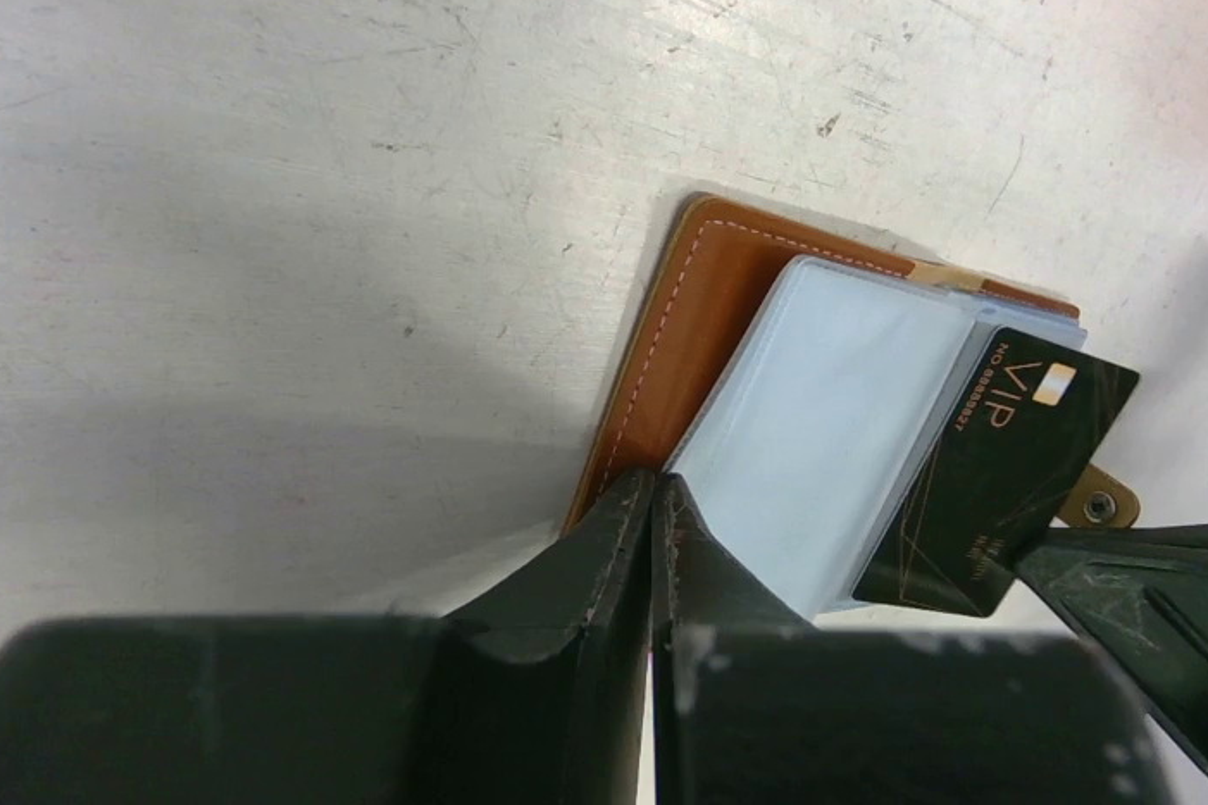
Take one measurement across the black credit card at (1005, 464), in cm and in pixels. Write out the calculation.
Real span ≈ 8.4 cm
Opposite edges: (927, 608), (1070, 348)
Span in the image = √((1070 − 927)² + (608 − 348)²) = 297 px
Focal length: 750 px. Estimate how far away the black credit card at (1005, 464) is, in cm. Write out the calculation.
Depth = focal length × real span ÷ span in the image = 750 × 8.4 ÷ 297 = 21.2 cm
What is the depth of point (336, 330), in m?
0.104
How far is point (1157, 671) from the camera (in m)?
0.212
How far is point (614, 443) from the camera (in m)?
0.143
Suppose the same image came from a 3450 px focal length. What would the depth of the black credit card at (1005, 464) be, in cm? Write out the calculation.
Depth = focal length × real span ÷ span in the image = 3450 × 8.4 ÷ 297 = 97.6 cm
